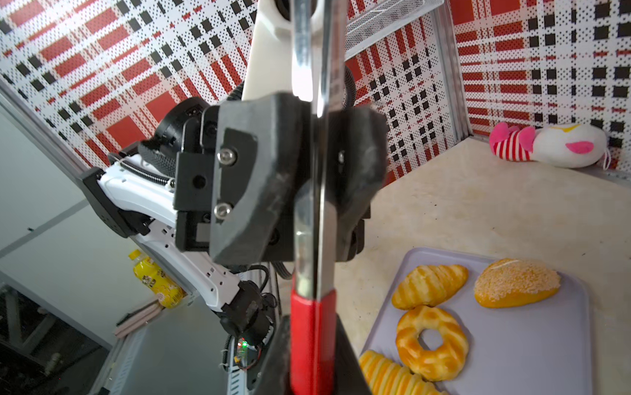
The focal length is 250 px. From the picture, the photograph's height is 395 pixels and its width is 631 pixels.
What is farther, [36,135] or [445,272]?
[36,135]

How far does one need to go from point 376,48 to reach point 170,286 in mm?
914

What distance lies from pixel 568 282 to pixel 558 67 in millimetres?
408

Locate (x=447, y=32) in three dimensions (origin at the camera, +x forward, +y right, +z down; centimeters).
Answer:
(68.7, 36.5, -43.0)

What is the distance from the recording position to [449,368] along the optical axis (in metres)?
0.355

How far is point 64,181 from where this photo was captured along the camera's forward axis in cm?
63.6

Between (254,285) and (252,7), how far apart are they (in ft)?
1.972

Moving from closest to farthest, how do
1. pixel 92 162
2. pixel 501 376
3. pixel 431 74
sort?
pixel 501 376, pixel 92 162, pixel 431 74

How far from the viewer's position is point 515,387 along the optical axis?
32.8 cm

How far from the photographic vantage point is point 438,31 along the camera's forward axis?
0.694m

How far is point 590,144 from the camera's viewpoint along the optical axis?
1.542 feet

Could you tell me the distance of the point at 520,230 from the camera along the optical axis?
1.598 feet

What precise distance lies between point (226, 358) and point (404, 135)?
30.06 inches

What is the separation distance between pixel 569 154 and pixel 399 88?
1.376 feet

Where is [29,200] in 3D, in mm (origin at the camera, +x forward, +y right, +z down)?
(635, -753, 6)

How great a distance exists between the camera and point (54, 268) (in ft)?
2.342

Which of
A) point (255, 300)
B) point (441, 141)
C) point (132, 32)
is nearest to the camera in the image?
point (255, 300)

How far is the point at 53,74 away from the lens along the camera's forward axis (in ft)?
1.784

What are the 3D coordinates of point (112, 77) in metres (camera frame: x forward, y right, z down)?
(0.571, -0.483, -0.267)

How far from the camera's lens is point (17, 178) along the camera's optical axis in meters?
0.609

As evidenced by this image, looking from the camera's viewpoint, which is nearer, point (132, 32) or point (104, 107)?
point (132, 32)

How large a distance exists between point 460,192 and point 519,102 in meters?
0.259

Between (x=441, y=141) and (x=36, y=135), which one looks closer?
(x=36, y=135)
